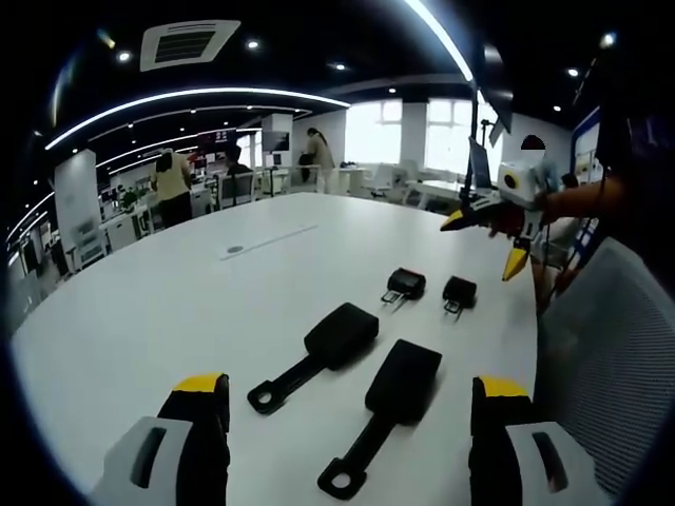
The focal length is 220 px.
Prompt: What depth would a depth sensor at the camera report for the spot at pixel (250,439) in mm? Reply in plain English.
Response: The distance from the camera to the spot at pixel (250,439) comes out to 134 millimeters.

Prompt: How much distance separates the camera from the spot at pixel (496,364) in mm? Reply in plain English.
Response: The estimated depth of the spot at pixel (496,364) from the camera is 199 millimeters.

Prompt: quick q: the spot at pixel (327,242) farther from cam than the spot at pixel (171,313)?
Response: yes

